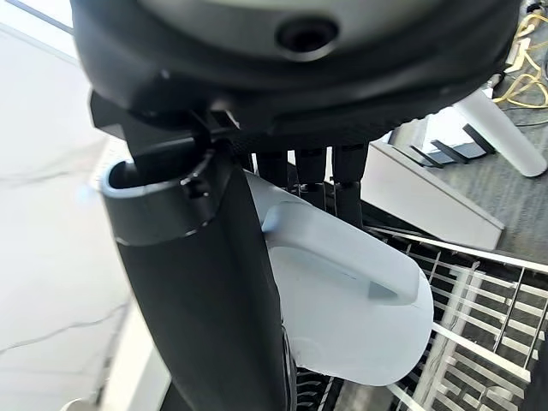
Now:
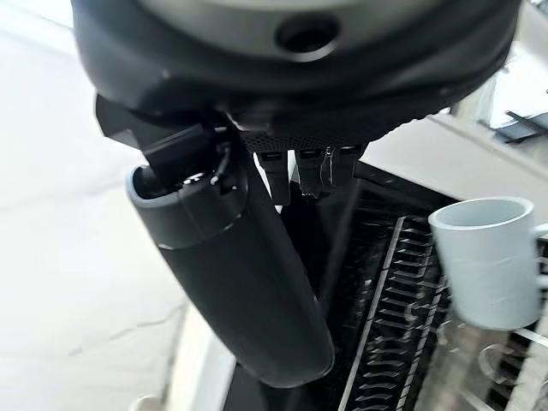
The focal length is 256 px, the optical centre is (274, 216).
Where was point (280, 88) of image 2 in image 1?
on the gripper
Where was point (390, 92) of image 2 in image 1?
on the gripper
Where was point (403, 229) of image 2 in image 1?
hidden
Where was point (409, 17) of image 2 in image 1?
on the gripper
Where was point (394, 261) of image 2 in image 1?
hidden
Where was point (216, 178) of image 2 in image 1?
moved
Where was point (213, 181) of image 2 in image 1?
moved
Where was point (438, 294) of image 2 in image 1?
hidden
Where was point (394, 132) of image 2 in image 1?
hidden
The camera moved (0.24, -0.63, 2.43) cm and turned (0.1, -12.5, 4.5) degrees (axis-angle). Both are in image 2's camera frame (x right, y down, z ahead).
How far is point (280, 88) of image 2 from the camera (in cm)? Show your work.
In image 1: it moves with the camera, so can't triangulate
Estimated depth ≈ 4.8 cm
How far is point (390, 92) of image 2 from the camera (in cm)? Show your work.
In image 1: it moves with the camera, so can't triangulate
Estimated depth ≈ 5.1 cm
